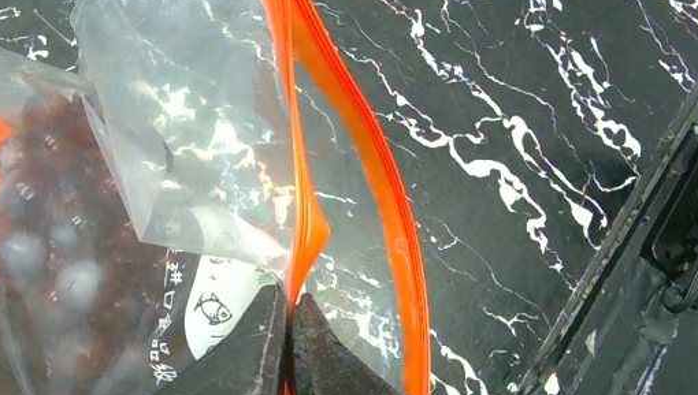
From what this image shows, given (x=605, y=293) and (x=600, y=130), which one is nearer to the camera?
(x=605, y=293)

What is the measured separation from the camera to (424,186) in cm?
38.9

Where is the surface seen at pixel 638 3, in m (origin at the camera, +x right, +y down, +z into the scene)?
(0.236, -0.158, 0.514)

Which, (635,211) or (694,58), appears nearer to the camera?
(635,211)

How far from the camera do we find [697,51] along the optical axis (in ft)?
1.734

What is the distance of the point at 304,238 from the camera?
141 millimetres

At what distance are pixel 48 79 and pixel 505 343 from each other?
31.5 centimetres

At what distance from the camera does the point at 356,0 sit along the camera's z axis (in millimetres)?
403

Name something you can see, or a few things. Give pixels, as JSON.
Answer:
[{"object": "orange-red zipper", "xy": [385, 171]}, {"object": "bag", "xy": [178, 104]}]

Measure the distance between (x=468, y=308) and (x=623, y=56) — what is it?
10.00 inches

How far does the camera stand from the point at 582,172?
0.445 m

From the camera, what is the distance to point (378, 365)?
34.6cm

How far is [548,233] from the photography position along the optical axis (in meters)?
0.419

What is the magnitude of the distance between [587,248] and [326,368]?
37.8 centimetres

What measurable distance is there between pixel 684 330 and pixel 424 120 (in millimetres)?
249

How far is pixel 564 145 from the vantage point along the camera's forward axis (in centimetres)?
44.4

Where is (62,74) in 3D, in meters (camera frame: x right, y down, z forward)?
(-0.156, -0.067, 0.313)

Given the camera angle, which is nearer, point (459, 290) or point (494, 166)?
point (459, 290)
